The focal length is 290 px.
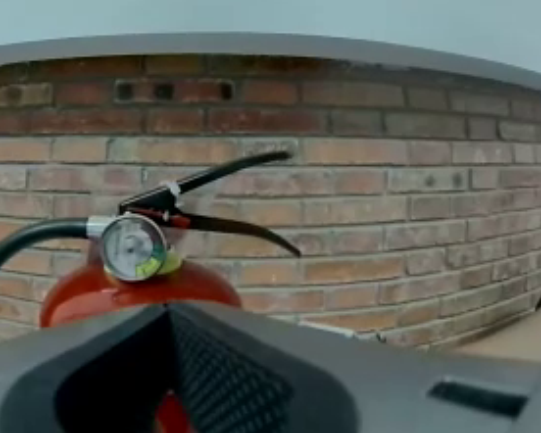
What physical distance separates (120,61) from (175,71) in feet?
0.368

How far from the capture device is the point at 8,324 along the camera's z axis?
476 millimetres

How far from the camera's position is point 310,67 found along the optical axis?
561mm

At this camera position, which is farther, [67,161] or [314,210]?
[314,210]

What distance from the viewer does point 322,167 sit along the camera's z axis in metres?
0.597

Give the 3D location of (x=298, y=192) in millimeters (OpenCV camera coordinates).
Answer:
(55, -44, 591)

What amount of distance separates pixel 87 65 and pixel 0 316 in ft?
1.923

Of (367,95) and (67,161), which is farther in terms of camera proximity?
(367,95)

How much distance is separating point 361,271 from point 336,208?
14.6 cm

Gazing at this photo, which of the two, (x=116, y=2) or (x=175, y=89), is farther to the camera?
(x=175, y=89)

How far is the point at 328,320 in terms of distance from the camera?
65.0 cm

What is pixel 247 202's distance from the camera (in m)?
0.568

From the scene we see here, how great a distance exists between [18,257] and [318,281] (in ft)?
2.019

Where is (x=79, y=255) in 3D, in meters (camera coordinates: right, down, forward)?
(-0.359, 0.091, 0.498)

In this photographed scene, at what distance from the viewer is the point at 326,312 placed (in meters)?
0.646

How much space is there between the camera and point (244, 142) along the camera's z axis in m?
0.548

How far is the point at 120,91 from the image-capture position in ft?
1.542

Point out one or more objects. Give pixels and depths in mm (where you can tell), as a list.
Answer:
- pressure gauge (132, 247): 146 mm
- lever (202, 179)
- brick wall (420, 181): 662 mm
